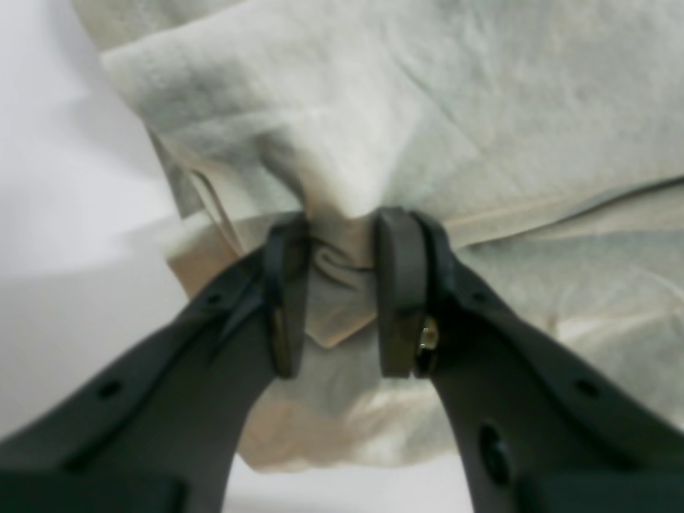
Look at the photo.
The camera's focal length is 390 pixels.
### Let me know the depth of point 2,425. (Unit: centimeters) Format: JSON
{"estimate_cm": 19.2}

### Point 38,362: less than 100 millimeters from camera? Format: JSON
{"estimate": false}

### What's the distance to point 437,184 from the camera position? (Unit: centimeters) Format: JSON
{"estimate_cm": 11.6}

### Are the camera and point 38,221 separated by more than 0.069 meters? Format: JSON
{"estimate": true}

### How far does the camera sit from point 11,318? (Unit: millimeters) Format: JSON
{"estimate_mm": 167}

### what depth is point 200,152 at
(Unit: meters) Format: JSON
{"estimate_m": 0.108}

